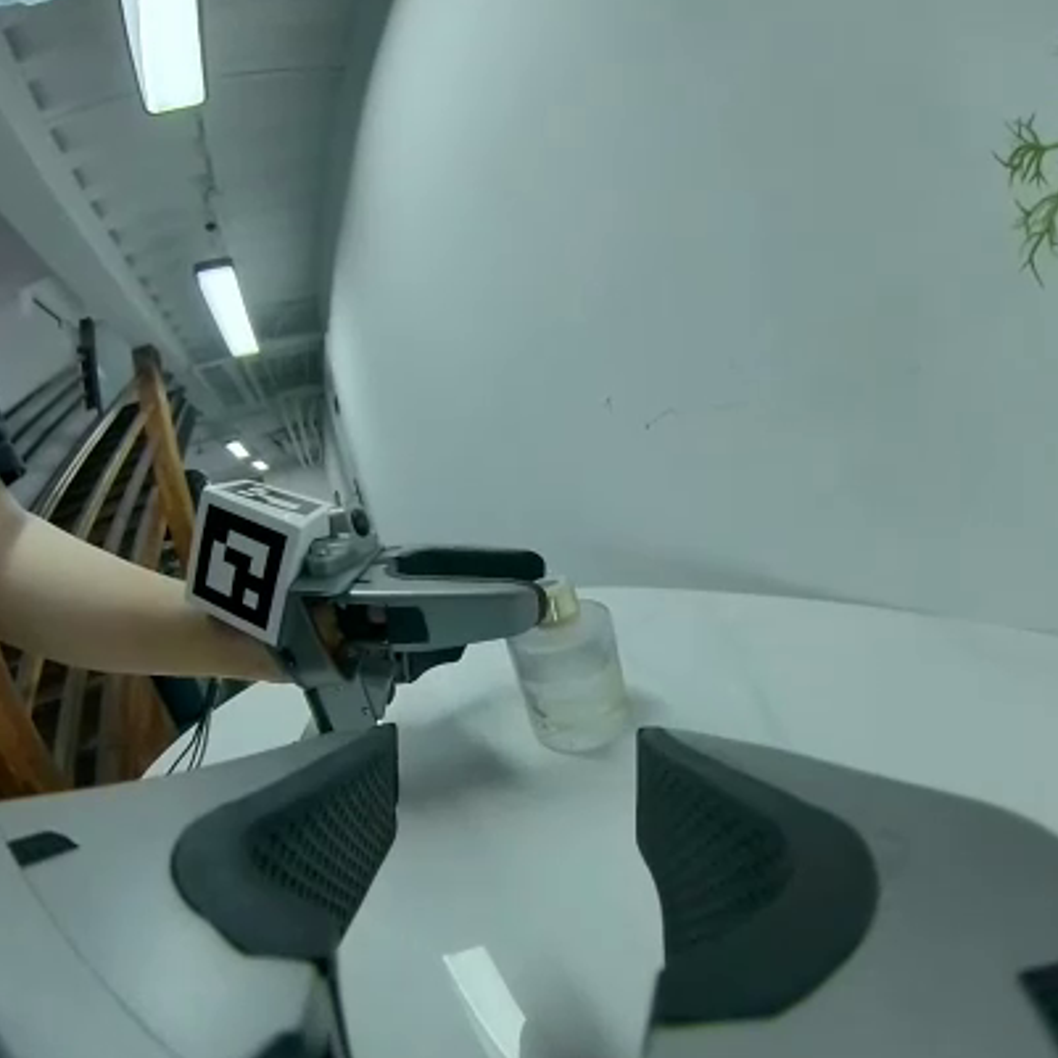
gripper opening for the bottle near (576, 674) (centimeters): 6.2
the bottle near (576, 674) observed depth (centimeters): 22.9
